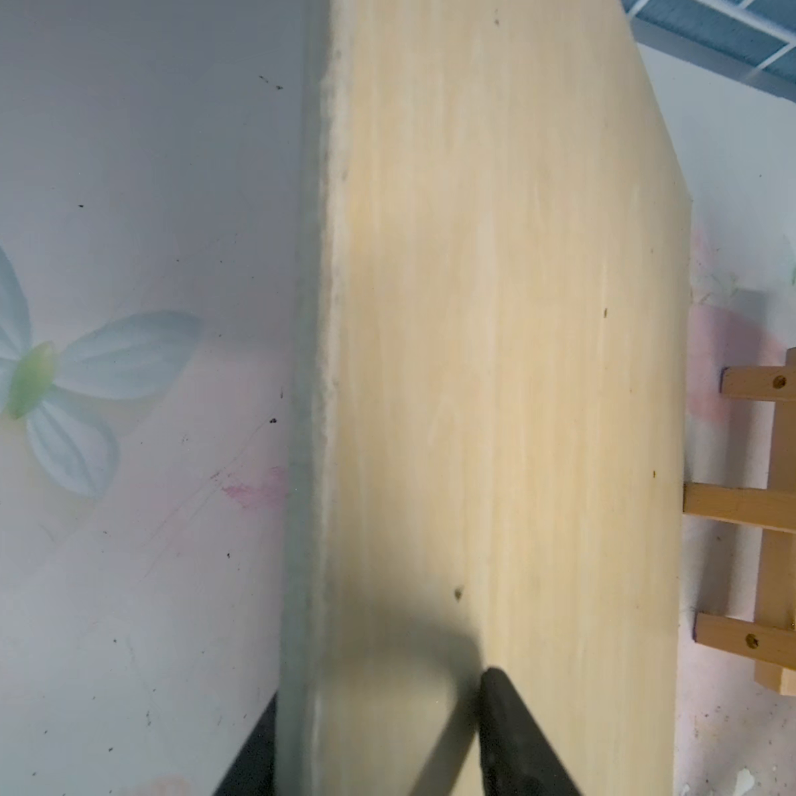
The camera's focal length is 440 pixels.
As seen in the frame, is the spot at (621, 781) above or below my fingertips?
below
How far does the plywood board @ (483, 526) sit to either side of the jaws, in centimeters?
1.9 cm to the right
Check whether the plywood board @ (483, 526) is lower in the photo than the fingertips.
no
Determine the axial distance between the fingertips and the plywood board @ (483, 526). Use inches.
~0.4 in
